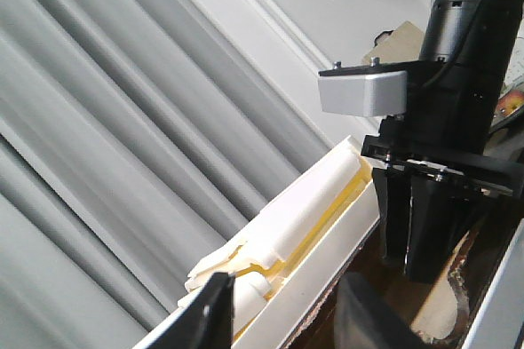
The approach-axis offset between the TCP and the white tray seen at <290, 246> is 21.4 cm.
With respect to the gripper tips, the lateral displacement of the white tray seen at <290, 246> is 0.8 cm to the right.
